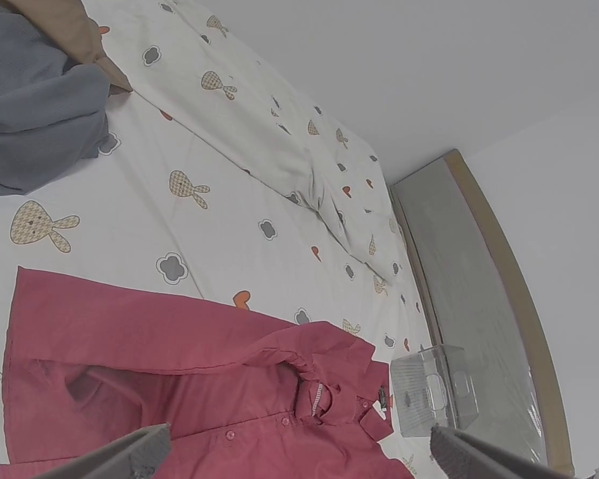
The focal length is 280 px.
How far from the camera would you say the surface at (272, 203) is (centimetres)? Roughly 63.0 cm
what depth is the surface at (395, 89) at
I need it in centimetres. Roughly 104.7 cm
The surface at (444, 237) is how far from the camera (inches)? Roughly 46.7 in
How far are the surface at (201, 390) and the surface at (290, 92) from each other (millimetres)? Roughly 882 mm
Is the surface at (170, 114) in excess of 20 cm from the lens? Yes
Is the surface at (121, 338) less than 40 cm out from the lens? Yes
